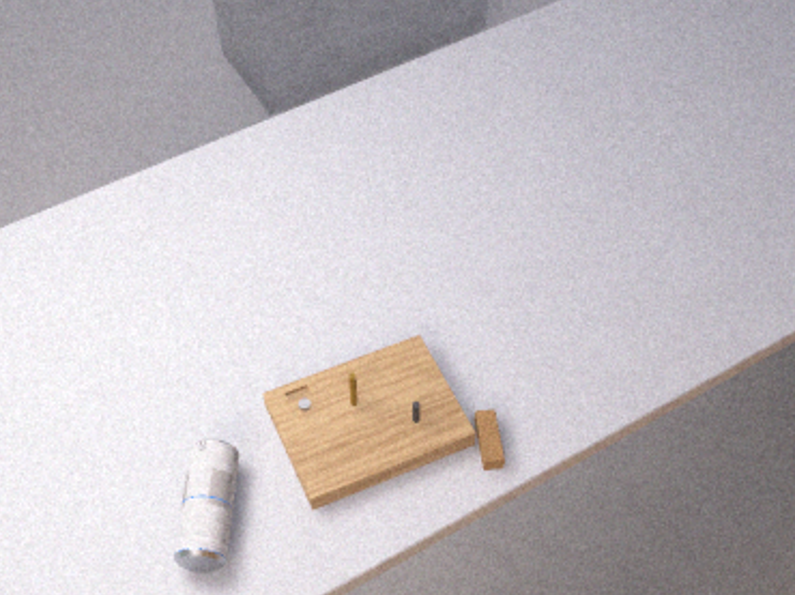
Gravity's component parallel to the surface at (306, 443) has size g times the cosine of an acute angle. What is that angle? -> 90 deg
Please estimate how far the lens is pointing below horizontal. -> 53 deg
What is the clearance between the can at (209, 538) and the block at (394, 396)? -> 5.0 cm
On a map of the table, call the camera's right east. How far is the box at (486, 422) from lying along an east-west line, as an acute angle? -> 83 deg
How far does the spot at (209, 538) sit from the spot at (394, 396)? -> 26.2 cm
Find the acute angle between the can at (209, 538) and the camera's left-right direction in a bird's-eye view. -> 88 deg
